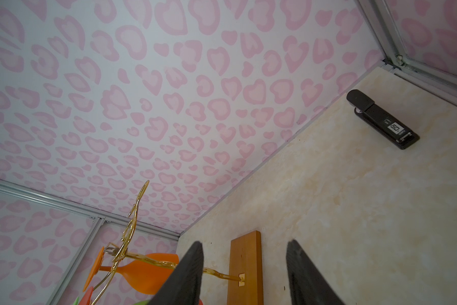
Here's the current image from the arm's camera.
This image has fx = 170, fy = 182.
From which side should air be blown at the white label located at (395, 128) to move it toward the photo's middle, left or right?
=> right
Counting everything to the gripper's left as seen by the camera, is the black stapler located at (375, 116) one of the things counted?
=> no
If the gripper was sweeping leftward in the camera view to line up with the black stapler located at (375, 116) and stopped now, which describes its error, stopped short or overshot?
=> overshot
